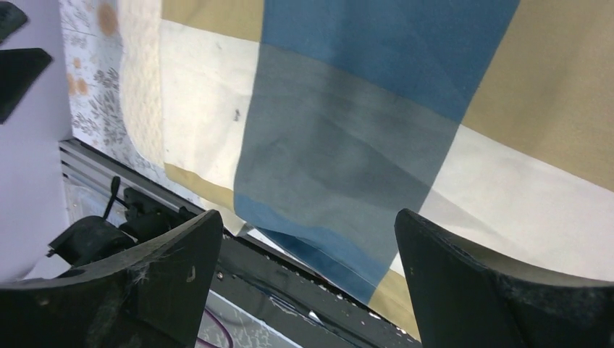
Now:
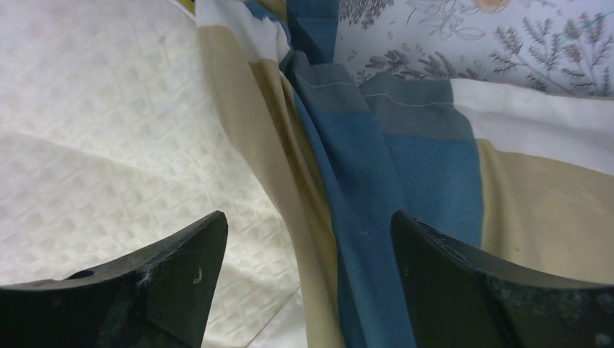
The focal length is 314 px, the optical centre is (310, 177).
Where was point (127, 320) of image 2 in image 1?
on the gripper
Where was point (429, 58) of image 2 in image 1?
out of view
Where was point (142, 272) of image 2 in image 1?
on the gripper
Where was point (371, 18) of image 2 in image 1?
out of view
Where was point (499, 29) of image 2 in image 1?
out of view
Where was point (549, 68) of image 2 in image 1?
out of view
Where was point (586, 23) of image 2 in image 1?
out of view
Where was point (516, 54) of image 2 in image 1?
out of view
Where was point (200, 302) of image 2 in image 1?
on the gripper
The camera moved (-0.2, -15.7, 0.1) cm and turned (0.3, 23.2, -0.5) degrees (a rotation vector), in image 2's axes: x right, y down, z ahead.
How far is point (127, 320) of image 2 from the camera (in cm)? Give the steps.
In image 1: it moves with the camera, so can't triangulate
Estimated depth ≈ 6.9 cm
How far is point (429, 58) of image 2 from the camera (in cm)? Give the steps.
In image 1: out of view, so can't triangulate
Estimated depth ≈ 24.6 cm
